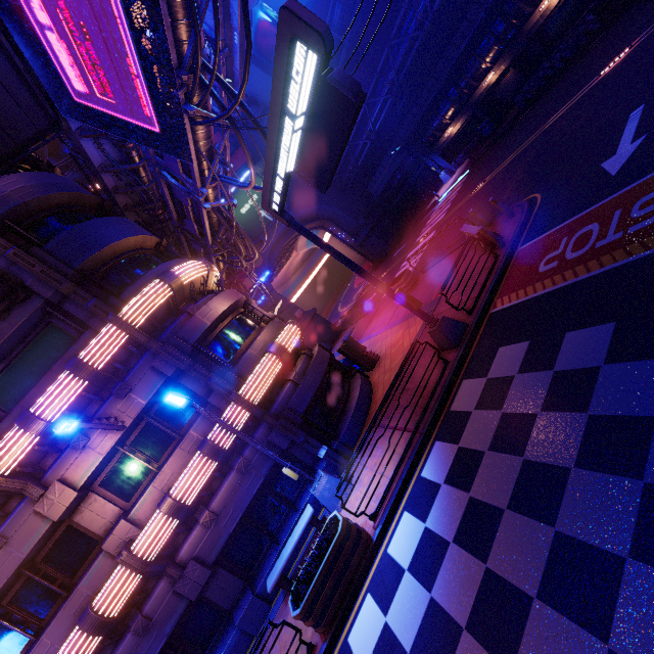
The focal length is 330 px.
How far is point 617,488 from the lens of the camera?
420cm

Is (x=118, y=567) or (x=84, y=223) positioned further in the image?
(x=84, y=223)

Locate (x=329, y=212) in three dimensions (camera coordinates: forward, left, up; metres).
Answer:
(40.62, -0.32, 14.28)

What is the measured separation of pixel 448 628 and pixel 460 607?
14.5 inches

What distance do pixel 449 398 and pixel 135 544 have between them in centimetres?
982

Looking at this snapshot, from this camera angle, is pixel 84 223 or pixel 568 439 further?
pixel 84 223

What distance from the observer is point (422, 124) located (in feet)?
97.1

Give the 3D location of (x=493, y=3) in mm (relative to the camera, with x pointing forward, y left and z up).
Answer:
(18781, -9537, 18576)

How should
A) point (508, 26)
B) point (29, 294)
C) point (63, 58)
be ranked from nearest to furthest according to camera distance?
1. point (63, 58)
2. point (29, 294)
3. point (508, 26)

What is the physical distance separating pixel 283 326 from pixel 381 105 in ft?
82.6

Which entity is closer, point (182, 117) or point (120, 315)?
point (182, 117)

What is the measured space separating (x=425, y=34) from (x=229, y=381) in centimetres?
2849

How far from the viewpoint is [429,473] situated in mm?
7766

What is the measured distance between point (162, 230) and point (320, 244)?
1453 centimetres

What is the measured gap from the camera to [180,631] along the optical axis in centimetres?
1034

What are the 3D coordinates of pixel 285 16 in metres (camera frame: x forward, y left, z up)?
(4.92, 0.62, 4.67)

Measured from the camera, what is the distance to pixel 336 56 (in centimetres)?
3141

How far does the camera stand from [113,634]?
945 centimetres

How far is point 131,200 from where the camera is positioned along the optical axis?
56.2 ft

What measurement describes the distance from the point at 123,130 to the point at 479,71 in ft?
85.0

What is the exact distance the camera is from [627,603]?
3.49m

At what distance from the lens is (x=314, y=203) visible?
3909 cm

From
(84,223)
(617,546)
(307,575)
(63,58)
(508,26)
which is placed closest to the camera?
(617,546)
